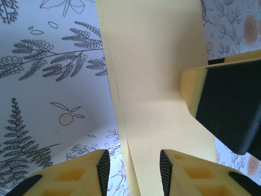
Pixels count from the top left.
Q1. lateral offset of the sheet at (159,73) from the gripper fingers?
A1. To line the gripper up with the sheet at (159,73), it needs to move 2.2 cm to the right.

Q2. Using the camera on the wrist, should the hand be nudged up or down to point right at the sheet at (159,73)?
A2. For the fingers to point right at the sheet at (159,73), the wrist-cam view says move up.

Q3. Given the gripper's current pointing direction, how far ahead of the fingertips is the sheet at (159,73)?
A3. The approach-axis offset between the TCP and the sheet at (159,73) is 6.5 cm.

